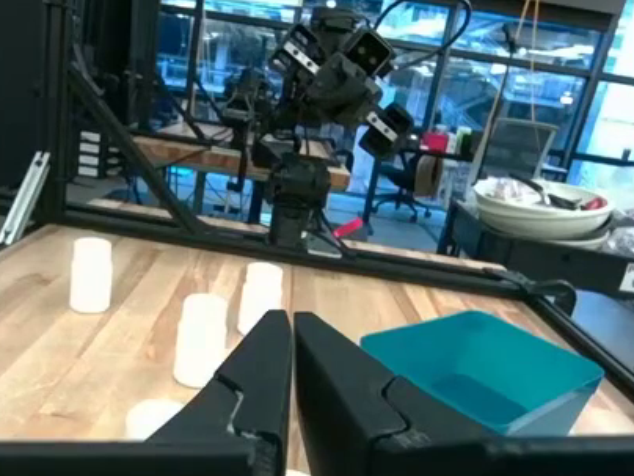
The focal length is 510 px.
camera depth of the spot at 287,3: 4188 mm
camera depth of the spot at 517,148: 3731 mm
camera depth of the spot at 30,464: 31 mm
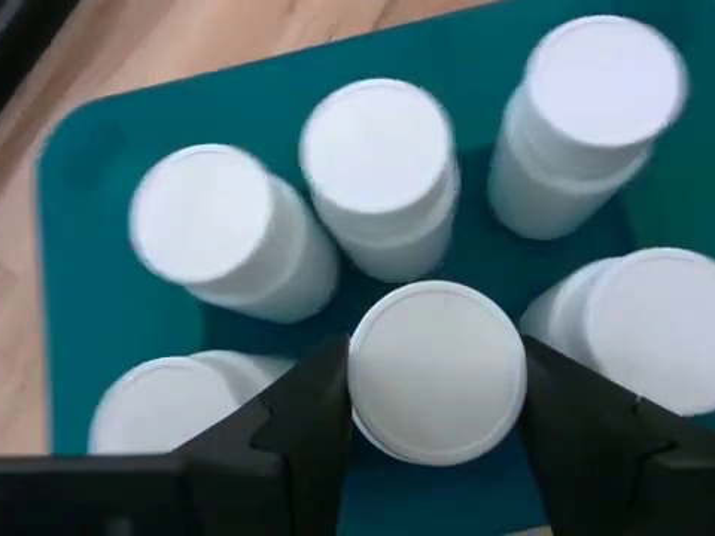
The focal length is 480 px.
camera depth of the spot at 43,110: 221 mm
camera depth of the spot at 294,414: 69 mm
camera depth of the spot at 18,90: 225 mm
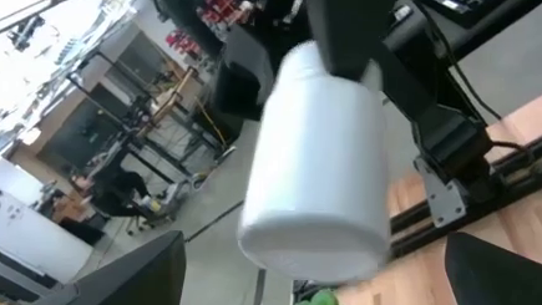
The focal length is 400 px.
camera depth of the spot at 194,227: 3878 mm
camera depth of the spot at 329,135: 106 mm
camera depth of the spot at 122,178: 4584 mm
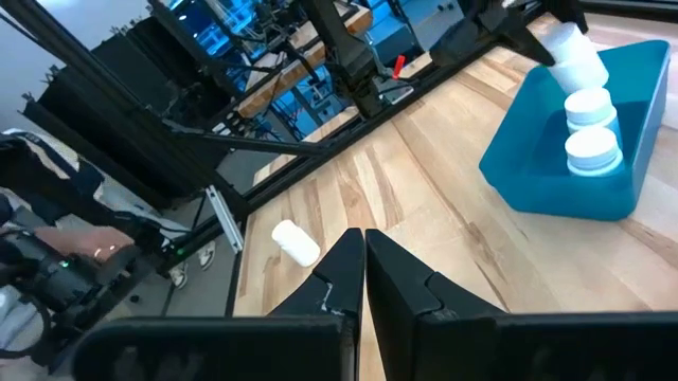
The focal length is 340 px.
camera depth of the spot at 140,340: 33 mm
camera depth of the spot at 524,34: 316 mm
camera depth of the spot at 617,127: 333 mm
